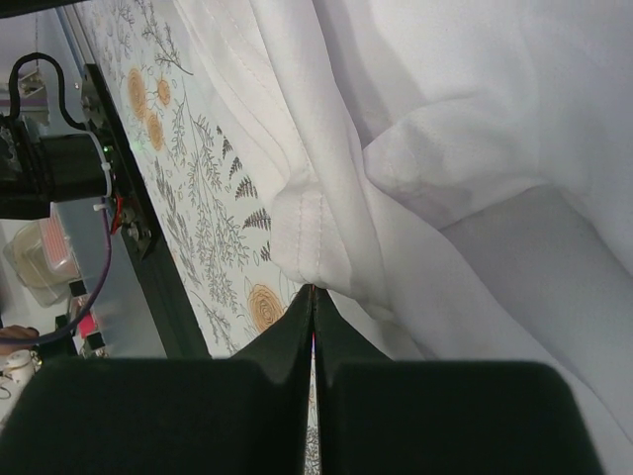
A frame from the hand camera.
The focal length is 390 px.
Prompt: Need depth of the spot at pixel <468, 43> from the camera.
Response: roughly 0.104 m

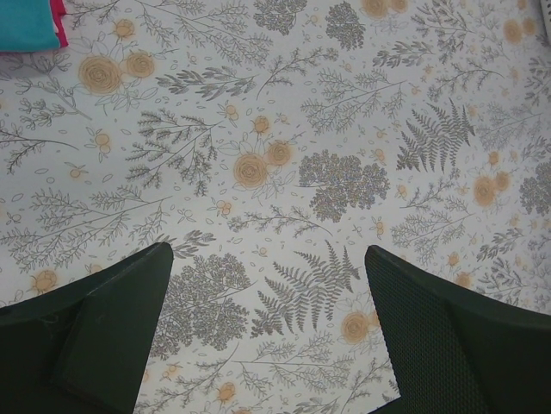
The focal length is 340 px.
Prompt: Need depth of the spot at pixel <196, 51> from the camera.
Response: roughly 0.370 m

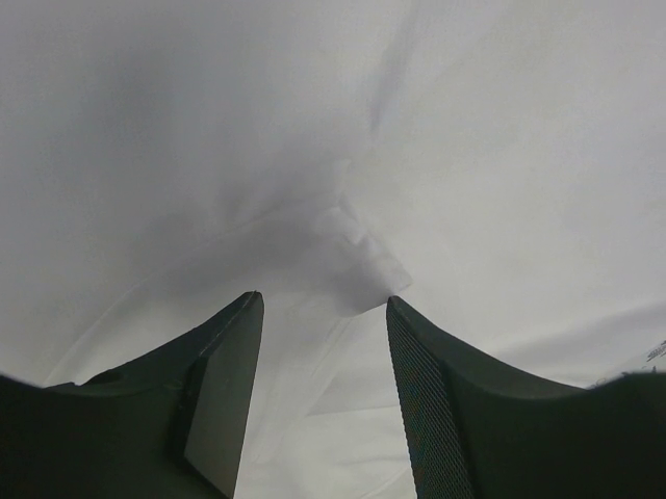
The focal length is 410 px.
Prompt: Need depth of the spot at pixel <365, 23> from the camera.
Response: roughly 0.125 m

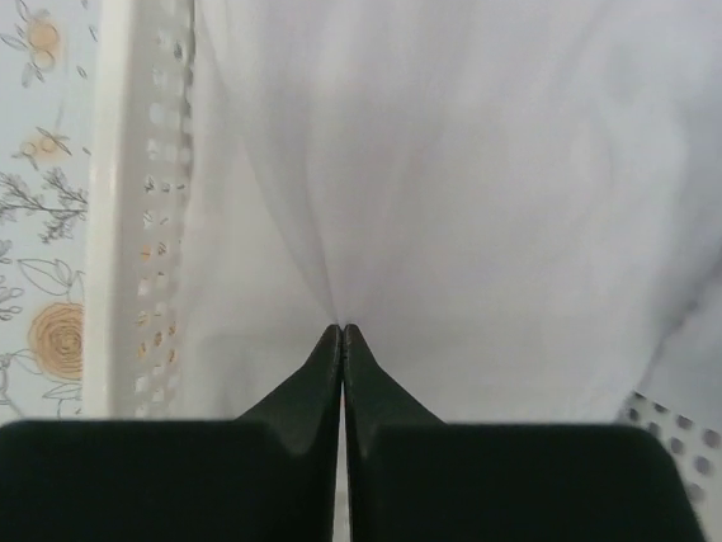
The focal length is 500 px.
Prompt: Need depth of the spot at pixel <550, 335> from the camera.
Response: roughly 0.208 m

